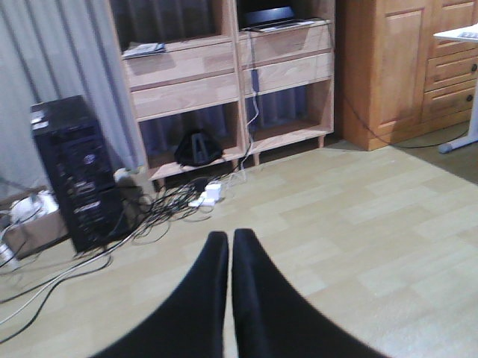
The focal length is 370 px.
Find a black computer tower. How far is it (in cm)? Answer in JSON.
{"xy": [75, 171], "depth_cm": 154.0}
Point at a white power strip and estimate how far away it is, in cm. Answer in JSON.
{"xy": [209, 195], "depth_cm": 194.5}
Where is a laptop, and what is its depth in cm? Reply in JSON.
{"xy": [272, 16], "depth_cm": 207.7}
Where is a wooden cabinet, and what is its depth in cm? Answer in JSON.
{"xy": [388, 67], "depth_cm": 207.1}
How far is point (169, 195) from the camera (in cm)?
204.6
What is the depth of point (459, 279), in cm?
128.1
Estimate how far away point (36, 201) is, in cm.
177.8
